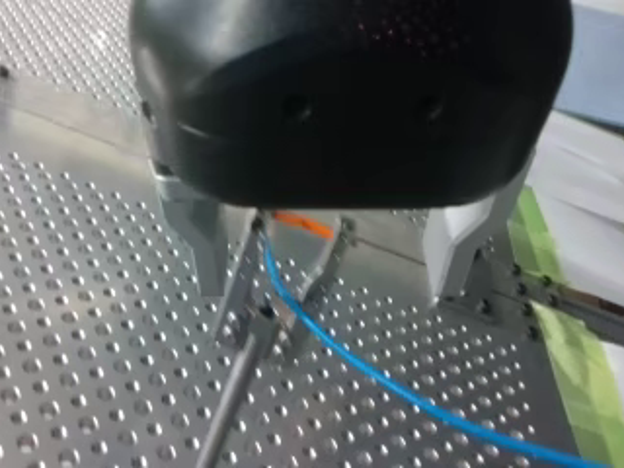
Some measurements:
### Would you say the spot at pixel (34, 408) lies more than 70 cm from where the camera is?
No

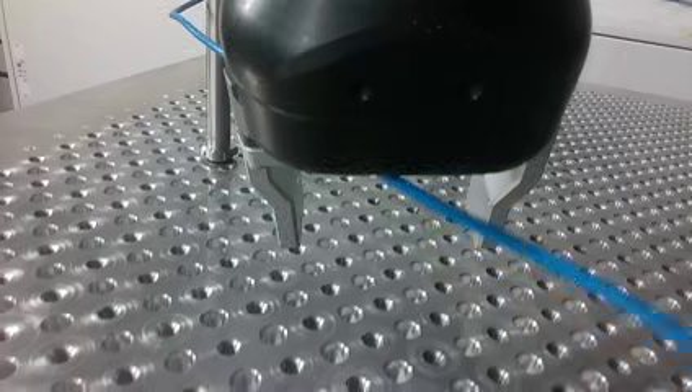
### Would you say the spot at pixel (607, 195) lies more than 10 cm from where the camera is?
Yes

